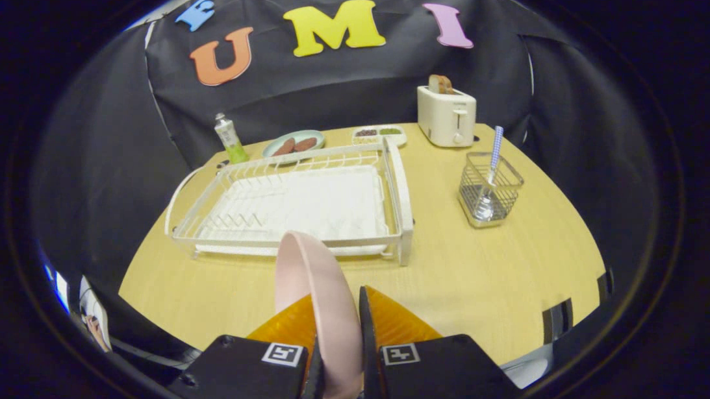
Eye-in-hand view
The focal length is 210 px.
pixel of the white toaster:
<446, 115>
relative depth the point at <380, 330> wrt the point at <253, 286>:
-18.4 centimetres
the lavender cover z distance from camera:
not in the image
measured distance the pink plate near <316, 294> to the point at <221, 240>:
24.5 centimetres
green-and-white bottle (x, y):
<229, 139>
